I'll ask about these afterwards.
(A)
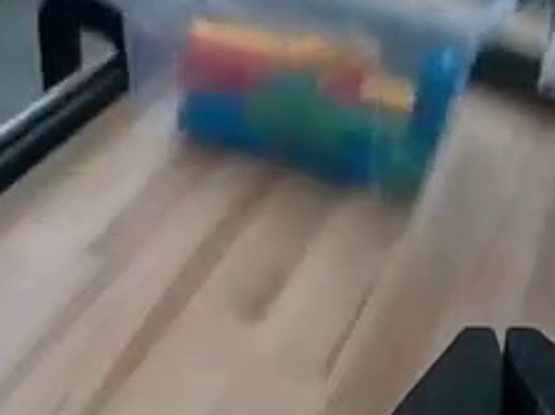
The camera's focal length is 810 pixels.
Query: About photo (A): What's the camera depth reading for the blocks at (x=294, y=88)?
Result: 0.524 m
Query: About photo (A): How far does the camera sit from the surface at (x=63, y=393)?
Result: 0.419 m
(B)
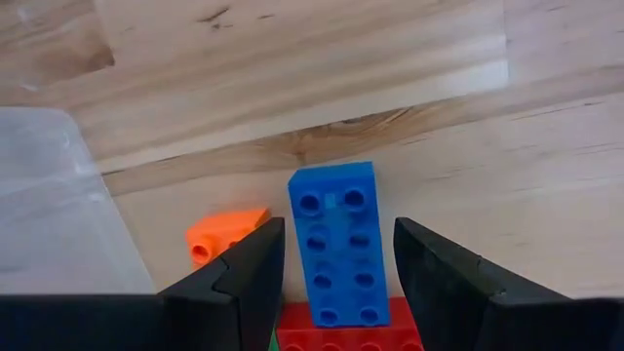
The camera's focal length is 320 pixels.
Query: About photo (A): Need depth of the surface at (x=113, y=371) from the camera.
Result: 0.431 m
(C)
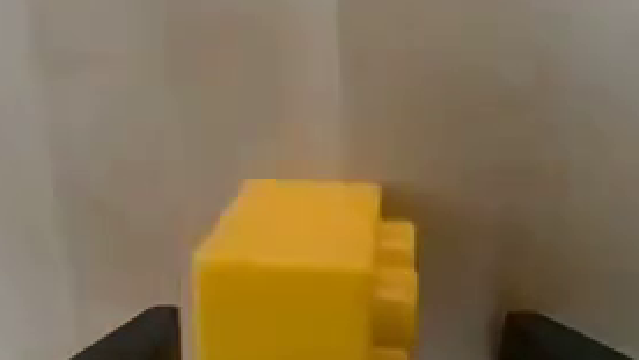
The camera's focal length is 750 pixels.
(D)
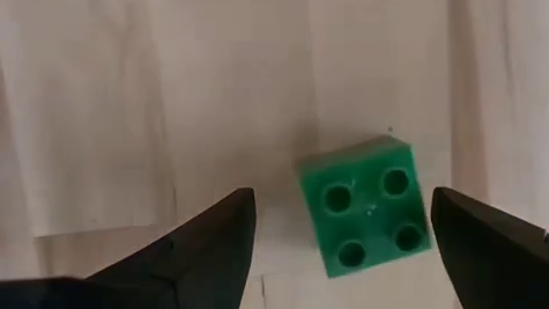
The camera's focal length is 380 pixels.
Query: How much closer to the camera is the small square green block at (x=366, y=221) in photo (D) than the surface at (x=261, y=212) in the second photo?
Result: 0.040 m
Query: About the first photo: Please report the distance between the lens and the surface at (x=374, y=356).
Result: 0.447 m
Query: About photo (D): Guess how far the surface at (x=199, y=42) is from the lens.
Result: 0.114 m
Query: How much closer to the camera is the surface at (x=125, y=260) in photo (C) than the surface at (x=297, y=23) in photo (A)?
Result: 0.380 m
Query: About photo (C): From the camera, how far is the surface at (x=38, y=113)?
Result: 0.109 m
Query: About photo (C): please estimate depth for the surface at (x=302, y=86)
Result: 0.104 m
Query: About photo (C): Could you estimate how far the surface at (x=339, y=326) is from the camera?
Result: 0.080 m
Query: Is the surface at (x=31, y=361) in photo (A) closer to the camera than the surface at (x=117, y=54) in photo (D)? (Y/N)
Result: N
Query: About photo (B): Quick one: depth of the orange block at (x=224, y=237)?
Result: 0.130 m
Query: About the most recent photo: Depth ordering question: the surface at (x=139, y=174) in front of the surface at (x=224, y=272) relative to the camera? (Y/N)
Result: N
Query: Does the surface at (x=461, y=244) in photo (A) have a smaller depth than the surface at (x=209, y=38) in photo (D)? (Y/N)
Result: N
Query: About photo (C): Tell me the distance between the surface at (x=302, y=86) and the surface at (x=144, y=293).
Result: 0.041 m
